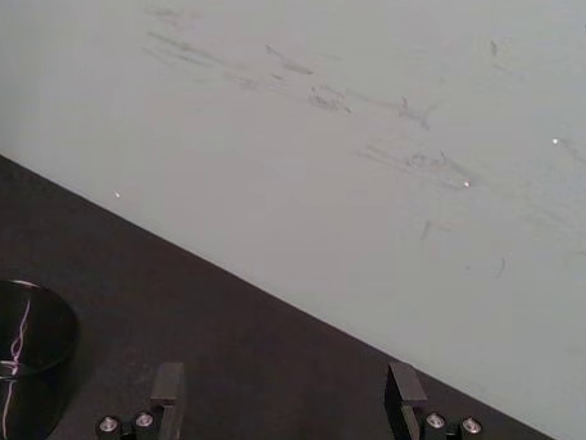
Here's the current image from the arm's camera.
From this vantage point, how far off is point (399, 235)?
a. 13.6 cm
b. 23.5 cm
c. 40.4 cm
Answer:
c.
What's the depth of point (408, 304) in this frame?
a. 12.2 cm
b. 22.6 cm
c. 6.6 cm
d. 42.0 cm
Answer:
d.
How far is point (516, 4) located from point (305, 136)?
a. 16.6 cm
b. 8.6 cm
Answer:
a.
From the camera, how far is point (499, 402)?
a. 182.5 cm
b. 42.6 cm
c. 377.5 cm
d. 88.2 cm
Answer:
b.
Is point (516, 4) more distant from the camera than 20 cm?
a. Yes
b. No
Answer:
a.
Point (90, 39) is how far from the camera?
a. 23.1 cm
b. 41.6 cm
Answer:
b.
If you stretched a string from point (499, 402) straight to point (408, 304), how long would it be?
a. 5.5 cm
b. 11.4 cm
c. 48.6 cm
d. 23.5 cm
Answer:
b.
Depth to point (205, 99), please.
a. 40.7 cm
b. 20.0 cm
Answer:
a.
